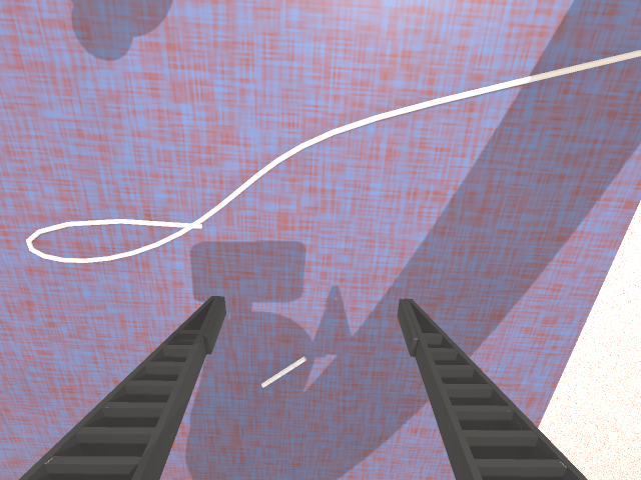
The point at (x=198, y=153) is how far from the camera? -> ~22.5 cm
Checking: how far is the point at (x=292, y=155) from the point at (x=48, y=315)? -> ~22.7 cm
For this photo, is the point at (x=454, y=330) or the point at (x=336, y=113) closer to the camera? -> the point at (x=336, y=113)
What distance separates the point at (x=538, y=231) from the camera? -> ~24.2 cm
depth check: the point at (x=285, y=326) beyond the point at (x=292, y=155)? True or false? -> true
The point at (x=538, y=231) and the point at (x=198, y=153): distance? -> ~22.5 cm
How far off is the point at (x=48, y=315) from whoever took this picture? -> ~27.9 cm
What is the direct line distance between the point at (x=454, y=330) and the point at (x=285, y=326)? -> ~12.8 cm
